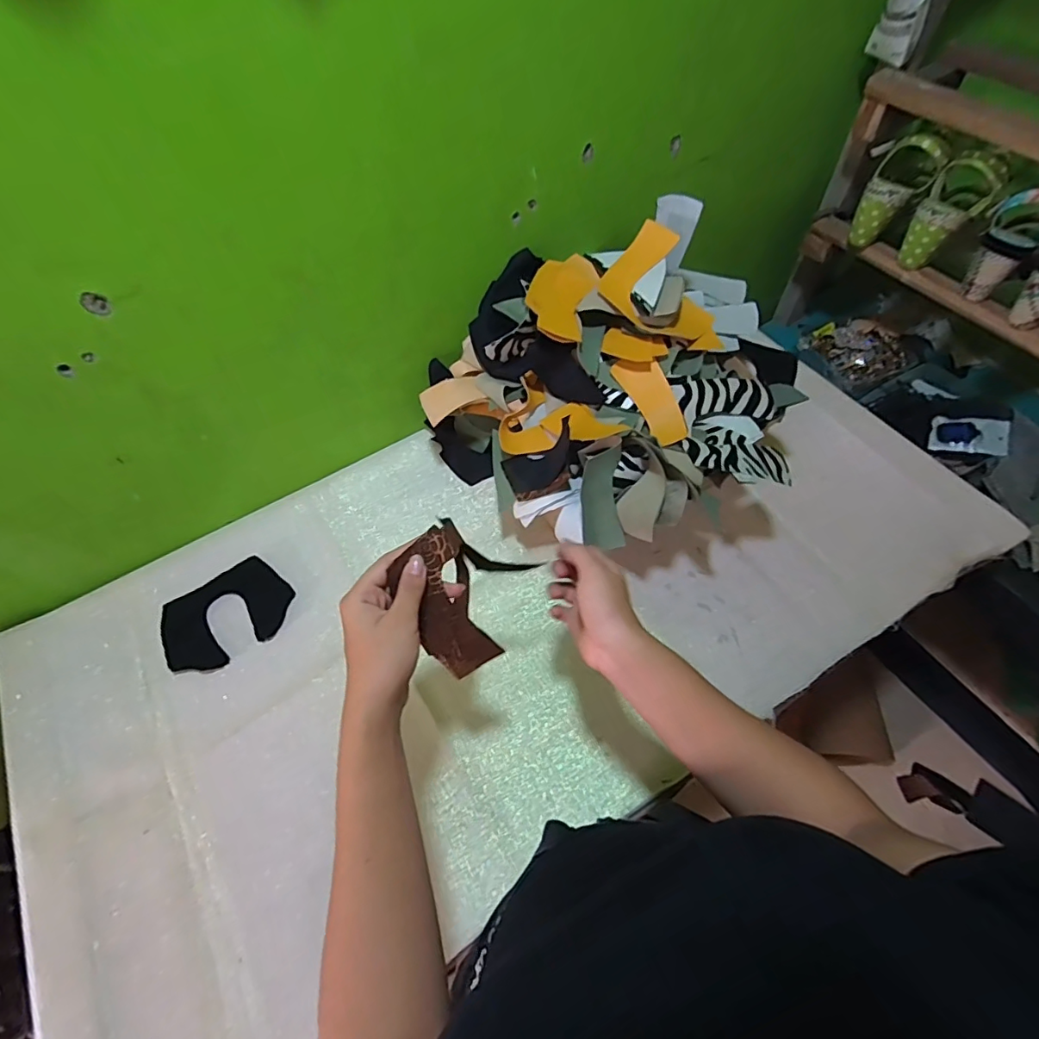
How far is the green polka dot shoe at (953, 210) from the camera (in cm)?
74.7
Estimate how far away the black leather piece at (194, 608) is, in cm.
67.5
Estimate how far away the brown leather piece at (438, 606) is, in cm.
41.4
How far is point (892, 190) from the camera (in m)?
0.749
